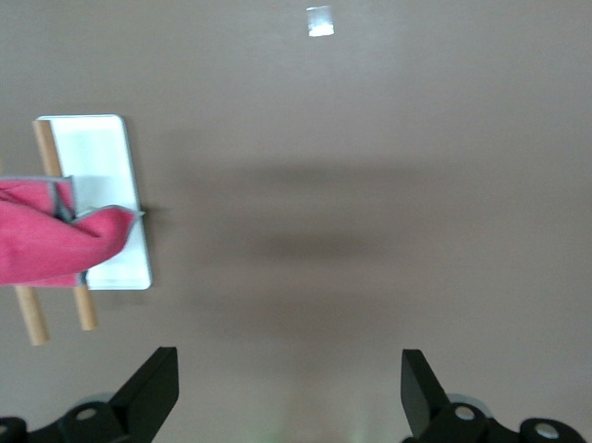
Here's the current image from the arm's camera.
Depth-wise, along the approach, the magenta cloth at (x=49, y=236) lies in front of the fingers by 201 millimetres.
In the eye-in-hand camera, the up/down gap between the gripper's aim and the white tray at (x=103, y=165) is 95 millimetres up.
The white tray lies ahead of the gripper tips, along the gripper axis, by 331 millimetres.
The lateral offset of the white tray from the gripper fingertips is 265 millimetres left.
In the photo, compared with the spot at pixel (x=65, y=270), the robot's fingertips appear lower.
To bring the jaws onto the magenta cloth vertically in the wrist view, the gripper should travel 22 millimetres up.
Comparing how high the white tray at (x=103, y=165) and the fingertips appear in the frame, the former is higher.
